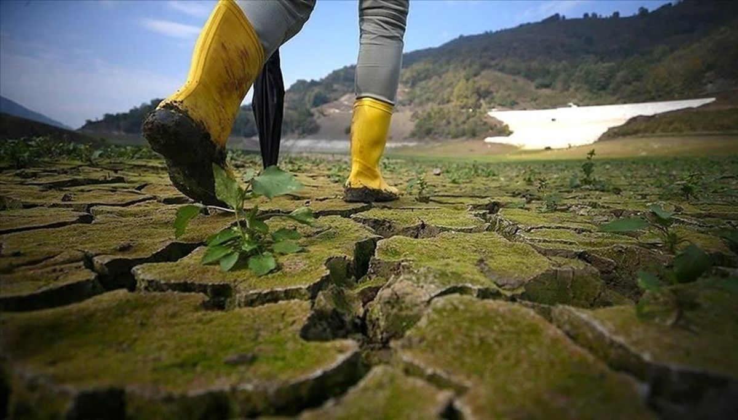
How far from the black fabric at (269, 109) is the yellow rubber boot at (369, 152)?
37.4 centimetres.
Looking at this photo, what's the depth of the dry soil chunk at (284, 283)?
74.9 centimetres.
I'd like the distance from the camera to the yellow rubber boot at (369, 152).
137.6 centimetres.
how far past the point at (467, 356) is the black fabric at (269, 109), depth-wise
98.0 centimetres.
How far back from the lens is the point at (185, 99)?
94.9 centimetres.
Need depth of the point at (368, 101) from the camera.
136.5 centimetres.
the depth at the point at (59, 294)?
69.7 centimetres.
